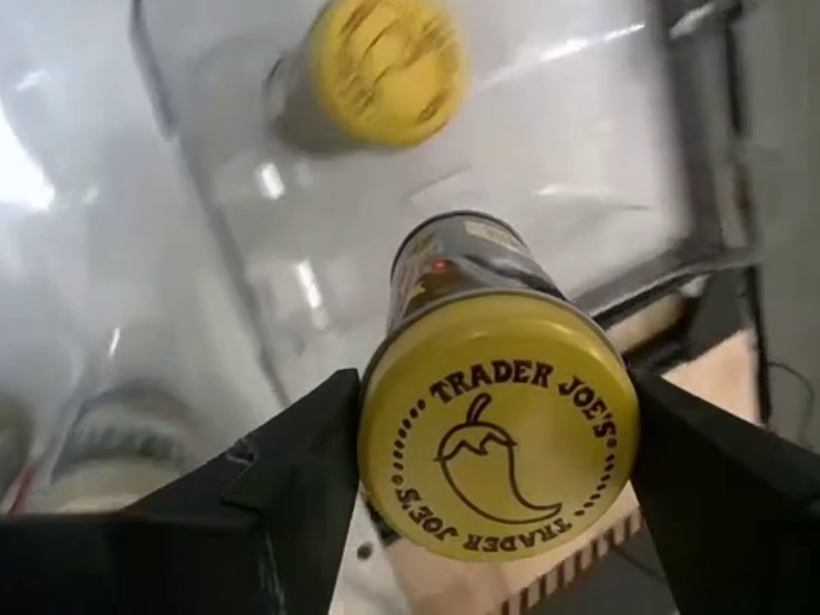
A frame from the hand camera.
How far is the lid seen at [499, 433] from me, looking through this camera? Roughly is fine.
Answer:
Roughly 9 cm.
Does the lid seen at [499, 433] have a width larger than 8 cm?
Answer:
No
